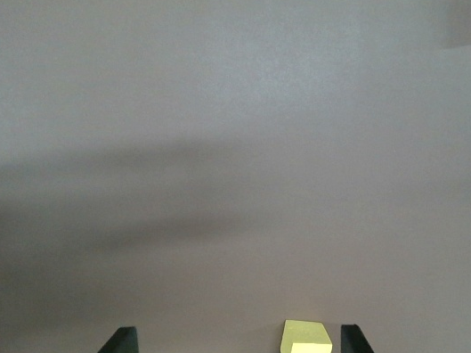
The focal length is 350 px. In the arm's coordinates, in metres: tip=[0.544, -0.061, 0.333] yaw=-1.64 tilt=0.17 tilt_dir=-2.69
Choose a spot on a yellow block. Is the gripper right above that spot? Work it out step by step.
Yellow block: pixel (305, 344)
Going straight down, the gripper lands at: (231, 185)
Gap right in the image ~ 0.100 m
Gap up in the image ~ -0.233 m
Image right, in the arm's axes = (cos(yaw), sin(yaw)) = (cos(-1.64), sin(-1.64)) = (-0.069, -0.998)
Image up, in the arm's axes = (-sin(yaw), cos(yaw)) = (0.998, -0.069)
Move = gap right * image right + gap up * image up = 0.100 * (-0.069, -0.998) + (-0.233) * (0.998, -0.069) = (-0.239, -0.084) m
New position = tip + move = (0.544, -0.061) + (-0.239, -0.084) = (0.305, -0.145) m
Length of the move = sqrt((-0.239)**2 + (-0.084)**2) = 0.253 m
Lined up (within 0.02 m)? 0.253 >= 0.02, so no
